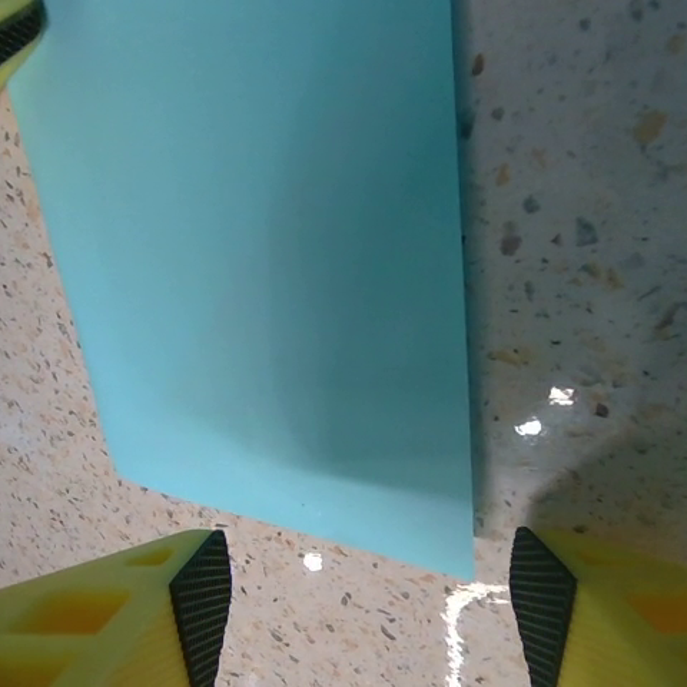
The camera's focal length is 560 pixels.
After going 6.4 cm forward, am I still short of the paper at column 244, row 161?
No
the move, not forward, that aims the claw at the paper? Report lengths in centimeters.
left by 2.1 / up by 5.9
